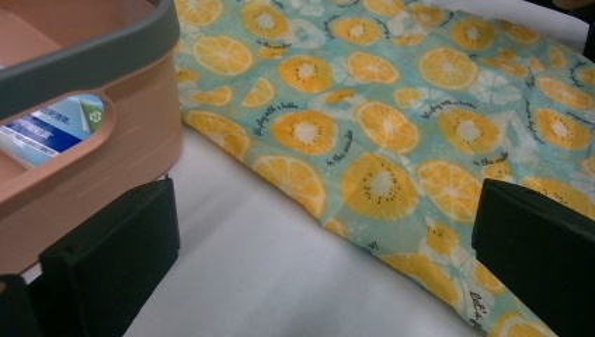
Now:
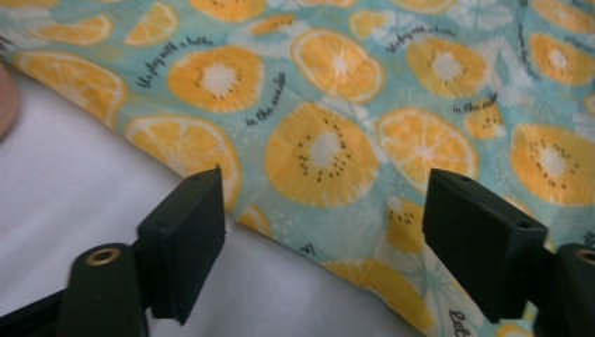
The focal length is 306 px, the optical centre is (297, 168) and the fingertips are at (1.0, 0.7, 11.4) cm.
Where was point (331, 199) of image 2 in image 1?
[388, 215]
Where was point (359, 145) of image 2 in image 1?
[405, 182]
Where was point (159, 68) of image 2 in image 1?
[264, 122]
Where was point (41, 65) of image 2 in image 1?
[200, 119]
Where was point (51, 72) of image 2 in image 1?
[206, 123]
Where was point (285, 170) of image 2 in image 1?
[355, 195]
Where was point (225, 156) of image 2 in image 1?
[316, 183]
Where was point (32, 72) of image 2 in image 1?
[194, 123]
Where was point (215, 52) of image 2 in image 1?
[301, 114]
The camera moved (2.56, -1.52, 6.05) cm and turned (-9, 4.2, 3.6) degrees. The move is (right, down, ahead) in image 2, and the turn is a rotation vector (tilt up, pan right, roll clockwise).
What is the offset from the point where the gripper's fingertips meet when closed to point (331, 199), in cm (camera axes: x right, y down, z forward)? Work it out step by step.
Same point in image 1: (388, 215)
Lens distortion: small
Corrected for the turn = (388, 215) rotated by (9, -4.2, -3.6) degrees = (364, 161)
Parallax in y = 161 − 199 = -38 px
Pixels from centre = 161 − 168 = -7 px
Depth = (focal length × move down − pixels from centre × move ahead) / parallax = (306 × (-1.52) − (-7) × 6.05) / (-38) = (-465.12 − (-42.35)) / (-38) = -422.77 / (-38) = 11.1 cm
Right of the camera = (x − centre x) × depth / focal length = (331 − 297) × 11.1 / 306 = 1.2 cm
Down from the camera = (y − centre y) × depth / focal length = (199 − 168) × 11.1 / 306 = 1.1 cm
Offset = (right, down, depth) − fingertips = (1.2, 1.1, 11.1) − (1.0, 0.7, 11.4) = (0.2, 0.4, -0.3) cm
Would closing now pinch that exact spot? yes
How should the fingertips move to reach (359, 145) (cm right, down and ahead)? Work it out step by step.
Same point in image 1: (405, 182)
Lens distortion: small
Corrected for the turn = (405, 182) rotated by (9, -4.2, -3.6) degrees = (380, 128)
Parallax in x = 380 − 359 = 21 px
Pixels from centre = 380 − 297 = 83 px
Depth = (focal length × move right − pixels from centre × move ahead) / parallax = (306 × 2.56 − 83 × 6.05) / 21 = (783.36 − 502.15) / 21 = 281.21 / 21 = 13.4 cm
Right of the camera = (x − centre x) × depth / focal length = (359 − 297) × 13.4 / 306 = 2.7 cm
Down from the camera = (y − centre y) × depth / focal length = (145 − 168) × 13.4 / 306 = -1.0 cm
Offset = (right, down, depth) − fingertips = (2.7, -1.0, 13.4) − (1.0, 0.7, 11.4) = (1.7, -1.7, 2.0) cm
Would closing now pinch that exact spot? no
